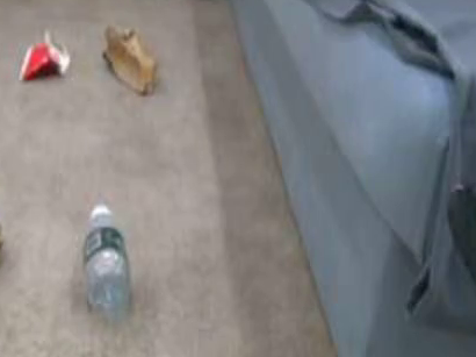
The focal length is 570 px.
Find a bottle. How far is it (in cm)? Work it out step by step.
Location: (107, 259)
Edges: (99, 204), (112, 318)
Span in pixels = sqrt((112 - 99)^2 + (318 - 204)^2) = 115 px
Actual span ≈ 14.9 cm
Distance from the camera = focal length * actual span / span in pixels = 570 * 14.9 / 115 = 73.9 cm
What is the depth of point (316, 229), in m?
0.81
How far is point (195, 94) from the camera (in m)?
1.31
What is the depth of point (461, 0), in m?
0.66
